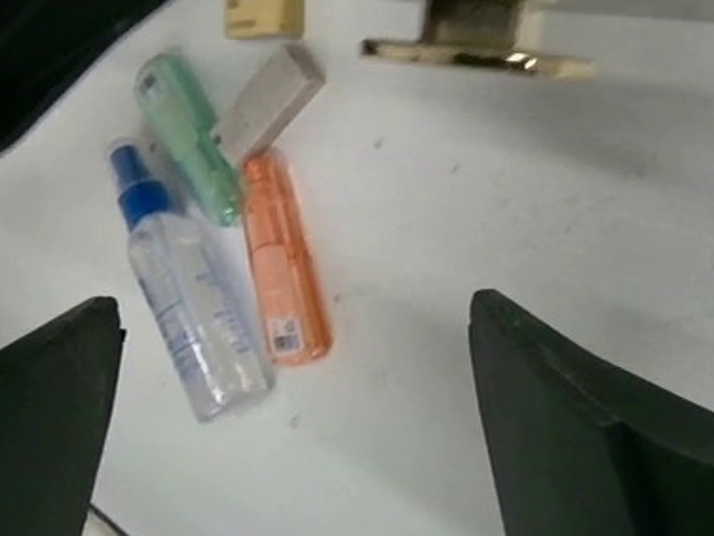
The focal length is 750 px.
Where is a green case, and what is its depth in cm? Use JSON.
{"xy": [185, 134], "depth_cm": 32.5}
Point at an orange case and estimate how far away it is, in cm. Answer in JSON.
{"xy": [285, 257], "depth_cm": 29.7}
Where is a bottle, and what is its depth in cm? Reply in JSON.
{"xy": [185, 301], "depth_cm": 31.5}
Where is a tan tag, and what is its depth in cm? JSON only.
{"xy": [261, 4], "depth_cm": 29.3}
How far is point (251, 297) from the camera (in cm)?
32.7
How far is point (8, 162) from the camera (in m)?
0.45
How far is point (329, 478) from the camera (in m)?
0.31
